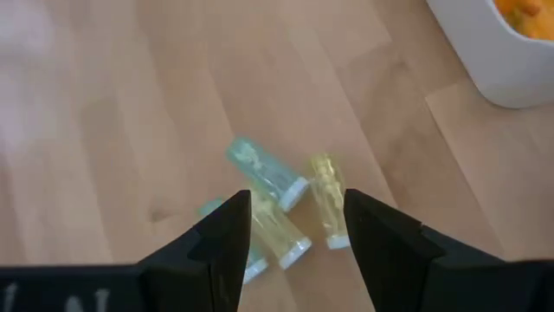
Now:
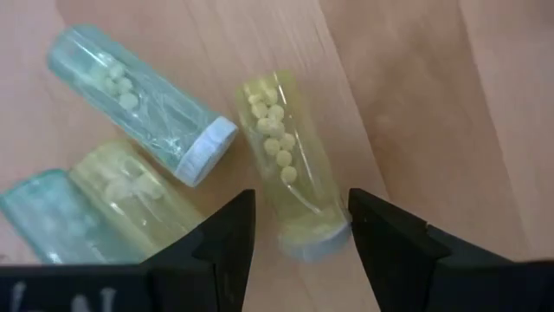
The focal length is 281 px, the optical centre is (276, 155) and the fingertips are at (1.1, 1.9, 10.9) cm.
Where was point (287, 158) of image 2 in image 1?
[337, 194]
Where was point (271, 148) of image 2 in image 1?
[328, 190]
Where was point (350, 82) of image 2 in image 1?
[374, 153]
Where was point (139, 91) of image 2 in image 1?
[262, 162]
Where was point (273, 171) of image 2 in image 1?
[331, 203]
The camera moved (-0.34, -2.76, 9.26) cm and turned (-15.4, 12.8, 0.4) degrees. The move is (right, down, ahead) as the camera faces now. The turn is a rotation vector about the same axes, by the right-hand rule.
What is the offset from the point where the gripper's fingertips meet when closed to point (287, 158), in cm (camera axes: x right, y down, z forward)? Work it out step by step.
Match in image 1: (337, 194)
Lens distortion: small
Without the rotation = (337, 194) rotated by (15.4, -12.8, -0.4) degrees = (273, 117)
Parallax in y = 117 − 158 = -41 px
Pixels from centre = 117 − 155 = -38 px
Depth = (focal length × move down − pixels from centre × move ahead) / parallax = (281 × (-2.76) − (-38) × 9.26) / (-41) = (-775.56 − (-351.88)) / (-41) = -423.68 / (-41) = 10.3 cm
Right of the camera = (x − centre x) × depth / focal length = (287 − 276) × 10.3 / 281 = 0.4 cm
Down from the camera = (y − centre y) × depth / focal length = (158 − 155) × 10.3 / 281 = 0.1 cm
Offset = (right, down, depth) − fingertips = (0.4, 0.1, 10.3) − (1.1, 1.9, 10.9) = (-0.7, -1.8, -0.6) cm
Between the fingers? no
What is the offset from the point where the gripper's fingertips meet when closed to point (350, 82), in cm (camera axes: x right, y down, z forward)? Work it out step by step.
Match in image 1: (374, 153)
Lens distortion: small
Without the rotation = (374, 153) rotated by (15.4, -12.8, -0.4) degrees = (309, 77)
Parallax in x = 309 − 350 = -41 px
Pixels from centre = 309 − 276 = 33 px
Depth = (focal length × move right − pixels from centre × move ahead) / parallax = (281 × (-0.34) − 33 × 9.26) / (-41) = (-95.54 − 305.58) / (-41) = -401.12 / (-41) = 9.8 cm
Right of the camera = (x − centre x) × depth / focal length = (350 − 276) × 9.8 / 281 = 2.6 cm
Down from the camera = (y − centre y) × depth / focal length = (82 − 155) × 9.8 / 281 = -2.5 cm
Offset = (right, down, depth) − fingertips = (2.6, -2.5, 9.8) − (1.1, 1.9, 10.9) = (1.5, -4.4, -1.1) cm
Between the fingers? no
